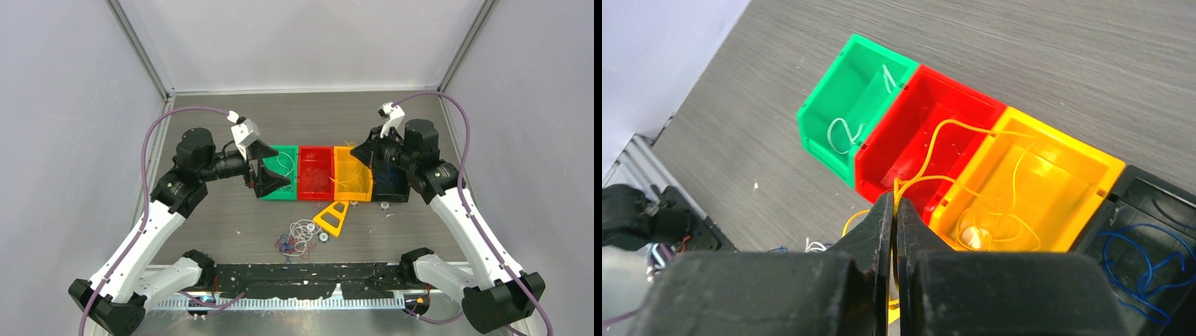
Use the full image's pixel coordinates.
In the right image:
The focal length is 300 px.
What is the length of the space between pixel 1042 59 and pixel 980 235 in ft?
0.808

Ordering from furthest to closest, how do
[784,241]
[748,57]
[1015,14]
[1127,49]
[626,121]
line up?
[626,121]
[748,57]
[784,241]
[1015,14]
[1127,49]

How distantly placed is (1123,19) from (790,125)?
509mm

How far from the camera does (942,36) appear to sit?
465 millimetres

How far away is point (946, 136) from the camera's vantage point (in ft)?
1.363

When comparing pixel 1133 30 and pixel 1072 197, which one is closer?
pixel 1072 197

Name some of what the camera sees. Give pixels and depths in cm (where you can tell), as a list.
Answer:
- yellow cable (931, 143)
- yellow bin (1092, 164): 29.2 cm
- red bin (931, 119): 43.1 cm

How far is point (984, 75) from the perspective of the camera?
0.424 m

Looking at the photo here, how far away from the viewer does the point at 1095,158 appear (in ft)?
0.917

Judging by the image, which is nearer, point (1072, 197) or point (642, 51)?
point (1072, 197)

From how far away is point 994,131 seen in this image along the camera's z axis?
1.040 feet

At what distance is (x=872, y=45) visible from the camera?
0.406 meters

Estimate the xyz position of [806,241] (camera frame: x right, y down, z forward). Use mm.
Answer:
(-142, 110, 457)

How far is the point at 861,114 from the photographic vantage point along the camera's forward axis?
18.78 inches

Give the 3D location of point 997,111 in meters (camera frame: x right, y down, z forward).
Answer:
(0.104, -0.062, 0.323)

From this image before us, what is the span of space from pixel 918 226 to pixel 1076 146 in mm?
249

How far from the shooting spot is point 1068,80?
381 millimetres

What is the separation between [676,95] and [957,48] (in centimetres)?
67.6
